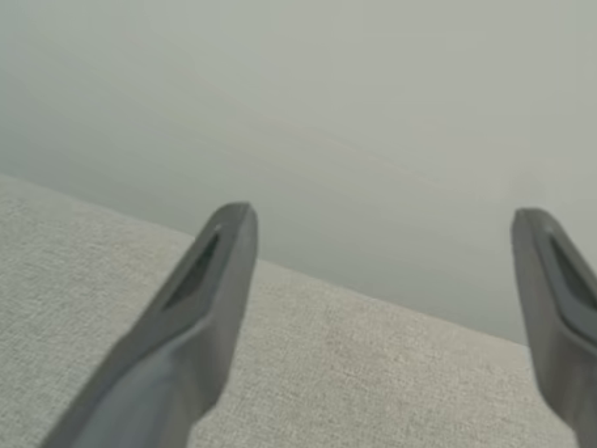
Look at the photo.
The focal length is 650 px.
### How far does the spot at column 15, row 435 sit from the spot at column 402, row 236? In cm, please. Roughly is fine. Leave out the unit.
38

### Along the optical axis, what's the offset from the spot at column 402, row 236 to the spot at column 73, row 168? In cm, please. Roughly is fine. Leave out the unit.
12

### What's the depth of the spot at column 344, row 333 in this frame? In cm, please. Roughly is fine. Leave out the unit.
40

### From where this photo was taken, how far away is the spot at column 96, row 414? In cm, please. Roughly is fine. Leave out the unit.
7

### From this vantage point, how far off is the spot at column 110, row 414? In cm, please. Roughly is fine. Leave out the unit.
7

